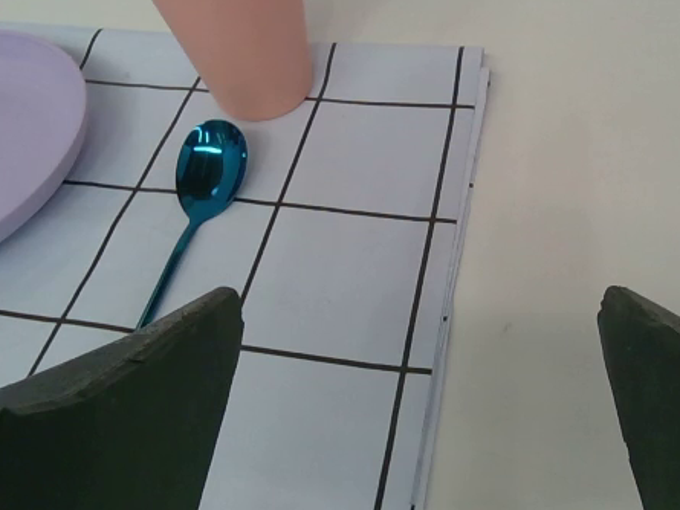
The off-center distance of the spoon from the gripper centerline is 0.107m left.
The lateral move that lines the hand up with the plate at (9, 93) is 0.259m left.
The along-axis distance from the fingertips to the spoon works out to 0.141m.
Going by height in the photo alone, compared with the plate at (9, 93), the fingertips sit lower.
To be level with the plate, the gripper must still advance 0.221m.
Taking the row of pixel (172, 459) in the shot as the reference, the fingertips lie above it.
